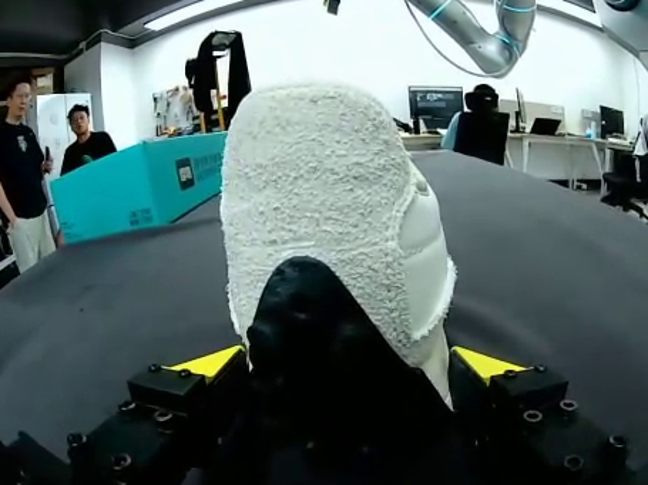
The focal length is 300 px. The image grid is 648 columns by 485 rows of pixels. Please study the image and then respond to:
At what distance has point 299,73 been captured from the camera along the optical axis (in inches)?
112.23

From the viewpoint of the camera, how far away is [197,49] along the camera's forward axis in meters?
2.79

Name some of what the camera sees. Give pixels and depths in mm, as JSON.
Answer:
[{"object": "ceiling", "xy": [239, 2], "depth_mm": 2442}]

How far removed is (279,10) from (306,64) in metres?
0.78

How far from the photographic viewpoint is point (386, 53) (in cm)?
269.9

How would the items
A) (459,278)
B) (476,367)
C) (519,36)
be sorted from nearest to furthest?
1. (476,367)
2. (459,278)
3. (519,36)

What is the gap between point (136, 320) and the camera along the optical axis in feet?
0.61

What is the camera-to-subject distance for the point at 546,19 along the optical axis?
7.228 ft

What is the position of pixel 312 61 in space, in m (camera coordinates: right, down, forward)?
(-0.157, -1.922, 2.795)

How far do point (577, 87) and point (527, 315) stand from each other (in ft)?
14.48

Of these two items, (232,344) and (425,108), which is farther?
(425,108)

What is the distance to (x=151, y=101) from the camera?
119.60 inches

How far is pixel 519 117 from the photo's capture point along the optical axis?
8.362 ft

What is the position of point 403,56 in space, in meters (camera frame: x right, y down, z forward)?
(0.815, -2.002, 2.692)

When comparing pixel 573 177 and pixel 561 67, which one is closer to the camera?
pixel 561 67

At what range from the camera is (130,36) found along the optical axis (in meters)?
2.60

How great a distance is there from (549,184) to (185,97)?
3.70 m

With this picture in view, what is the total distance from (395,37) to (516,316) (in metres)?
3.40
